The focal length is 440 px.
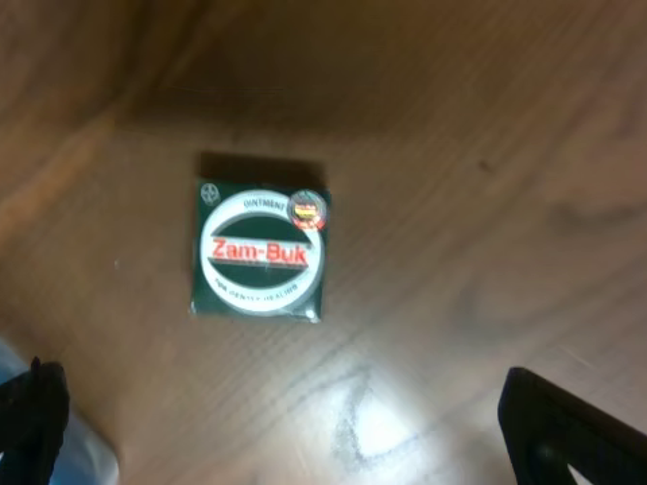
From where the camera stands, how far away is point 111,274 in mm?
222

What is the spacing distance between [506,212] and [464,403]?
0.10 metres

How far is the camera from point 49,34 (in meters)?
0.20

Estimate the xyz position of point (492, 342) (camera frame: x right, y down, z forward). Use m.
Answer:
(0.089, 0.054, 0.242)

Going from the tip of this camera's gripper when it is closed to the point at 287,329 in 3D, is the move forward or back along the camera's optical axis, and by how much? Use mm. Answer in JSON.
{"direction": "forward", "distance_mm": 138}

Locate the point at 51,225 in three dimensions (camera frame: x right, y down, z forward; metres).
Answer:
(-0.143, -0.009, 0.217)

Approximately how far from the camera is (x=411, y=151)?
0.23m

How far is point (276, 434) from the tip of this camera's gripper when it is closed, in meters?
0.16

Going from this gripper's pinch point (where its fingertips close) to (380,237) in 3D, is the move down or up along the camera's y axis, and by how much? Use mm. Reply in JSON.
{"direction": "up", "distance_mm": 37}

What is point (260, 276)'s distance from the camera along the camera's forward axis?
20.0 cm

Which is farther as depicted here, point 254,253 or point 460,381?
point 460,381

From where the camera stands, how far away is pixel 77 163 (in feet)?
0.70

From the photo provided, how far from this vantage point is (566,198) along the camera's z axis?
0.772 ft

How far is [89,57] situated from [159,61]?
0.04 m

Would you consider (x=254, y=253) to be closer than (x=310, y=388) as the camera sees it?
Yes

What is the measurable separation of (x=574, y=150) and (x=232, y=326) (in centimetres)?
19.8

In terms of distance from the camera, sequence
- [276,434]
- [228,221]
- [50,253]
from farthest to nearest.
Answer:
[276,434] > [50,253] > [228,221]

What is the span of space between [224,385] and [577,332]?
0.19 metres

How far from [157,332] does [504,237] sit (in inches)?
7.47

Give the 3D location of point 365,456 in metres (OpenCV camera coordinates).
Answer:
(0.023, 0.118, 0.244)

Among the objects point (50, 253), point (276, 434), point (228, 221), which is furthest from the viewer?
point (276, 434)

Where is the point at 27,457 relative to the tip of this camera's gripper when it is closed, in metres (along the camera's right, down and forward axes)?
(-0.048, 0.007, -0.016)

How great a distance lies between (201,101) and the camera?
21.5cm

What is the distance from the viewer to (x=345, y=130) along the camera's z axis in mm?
223

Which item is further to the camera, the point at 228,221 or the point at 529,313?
the point at 529,313

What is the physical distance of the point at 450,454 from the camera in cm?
24.8

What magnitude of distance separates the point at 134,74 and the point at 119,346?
0.14 metres
